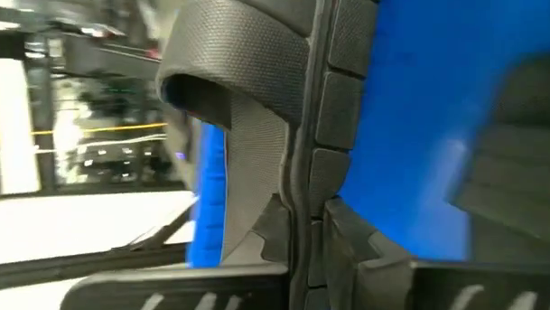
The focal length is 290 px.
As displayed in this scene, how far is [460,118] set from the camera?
0.278 m

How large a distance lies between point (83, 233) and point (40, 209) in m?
0.469

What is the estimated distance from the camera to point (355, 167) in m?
0.402

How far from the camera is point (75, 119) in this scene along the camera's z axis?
9.727 feet

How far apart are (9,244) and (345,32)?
346.2 centimetres

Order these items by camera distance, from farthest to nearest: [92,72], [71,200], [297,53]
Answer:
[71,200] > [92,72] > [297,53]

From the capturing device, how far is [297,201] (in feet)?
0.309

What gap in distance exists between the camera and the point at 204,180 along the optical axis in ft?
1.082

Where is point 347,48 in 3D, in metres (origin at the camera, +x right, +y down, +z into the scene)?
(0.024, -0.035, 0.098)

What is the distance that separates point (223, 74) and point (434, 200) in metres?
0.288

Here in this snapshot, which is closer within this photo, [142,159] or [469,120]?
[469,120]

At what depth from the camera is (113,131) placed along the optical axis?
310.4 centimetres

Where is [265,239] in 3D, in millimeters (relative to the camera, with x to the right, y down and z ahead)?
(-2, 20, 71)

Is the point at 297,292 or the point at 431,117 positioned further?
the point at 431,117

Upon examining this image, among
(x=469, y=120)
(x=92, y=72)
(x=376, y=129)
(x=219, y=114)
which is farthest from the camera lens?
(x=92, y=72)

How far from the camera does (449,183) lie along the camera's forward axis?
0.284m

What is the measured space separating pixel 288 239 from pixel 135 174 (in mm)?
3501

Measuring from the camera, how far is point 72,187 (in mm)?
2989

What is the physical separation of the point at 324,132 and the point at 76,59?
1.986 feet

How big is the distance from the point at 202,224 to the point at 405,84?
287 mm

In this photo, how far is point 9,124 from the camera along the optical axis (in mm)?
2717

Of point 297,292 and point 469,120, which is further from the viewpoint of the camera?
point 469,120

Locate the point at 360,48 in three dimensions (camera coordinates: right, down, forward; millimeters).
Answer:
(29, -36, 100)
